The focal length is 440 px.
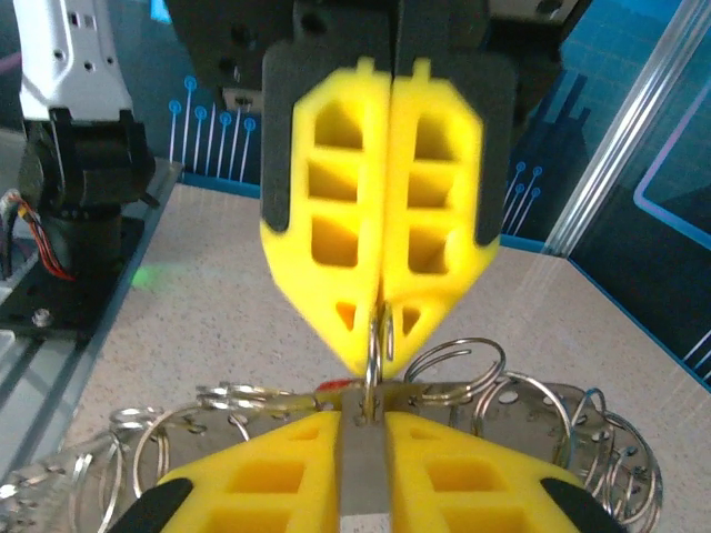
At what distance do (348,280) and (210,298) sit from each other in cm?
37.2

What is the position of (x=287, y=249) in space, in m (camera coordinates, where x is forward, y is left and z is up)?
(0.089, 0.014, 0.004)

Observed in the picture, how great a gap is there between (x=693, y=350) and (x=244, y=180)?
73.1cm

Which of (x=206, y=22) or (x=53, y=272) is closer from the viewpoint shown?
(x=206, y=22)

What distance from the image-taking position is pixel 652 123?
0.742 meters

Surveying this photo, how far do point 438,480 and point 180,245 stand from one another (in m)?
0.481

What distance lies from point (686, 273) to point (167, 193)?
0.766 metres

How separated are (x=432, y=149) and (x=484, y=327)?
0.472 meters

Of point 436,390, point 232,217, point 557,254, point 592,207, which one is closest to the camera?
point 436,390

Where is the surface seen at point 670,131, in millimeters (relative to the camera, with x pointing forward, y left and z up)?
(710, -517, 230)

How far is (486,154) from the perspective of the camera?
91 millimetres

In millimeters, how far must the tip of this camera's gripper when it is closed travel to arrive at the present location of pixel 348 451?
14

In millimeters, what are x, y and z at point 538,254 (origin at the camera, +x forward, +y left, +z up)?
(806, -336, 30)

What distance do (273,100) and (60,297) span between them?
1.206 feet

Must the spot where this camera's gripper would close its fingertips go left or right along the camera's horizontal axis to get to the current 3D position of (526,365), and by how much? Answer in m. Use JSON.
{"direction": "right", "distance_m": 0.190}

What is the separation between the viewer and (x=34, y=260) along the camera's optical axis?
408 mm

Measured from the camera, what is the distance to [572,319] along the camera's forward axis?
2.048ft

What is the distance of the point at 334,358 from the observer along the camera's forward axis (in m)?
0.411

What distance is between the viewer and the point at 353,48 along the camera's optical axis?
90 millimetres

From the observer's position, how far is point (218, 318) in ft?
1.352

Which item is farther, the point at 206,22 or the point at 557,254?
the point at 557,254

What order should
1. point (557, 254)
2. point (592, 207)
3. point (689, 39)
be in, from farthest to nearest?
1. point (557, 254)
2. point (592, 207)
3. point (689, 39)

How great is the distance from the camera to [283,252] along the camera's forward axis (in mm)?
89

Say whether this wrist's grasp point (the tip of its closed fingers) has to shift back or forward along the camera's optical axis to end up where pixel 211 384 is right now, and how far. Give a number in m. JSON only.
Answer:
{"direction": "forward", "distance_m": 0.251}

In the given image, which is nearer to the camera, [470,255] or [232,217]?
[470,255]

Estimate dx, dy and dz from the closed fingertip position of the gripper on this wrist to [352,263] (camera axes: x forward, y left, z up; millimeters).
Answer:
(2, 2, 36)

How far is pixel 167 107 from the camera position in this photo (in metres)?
0.638
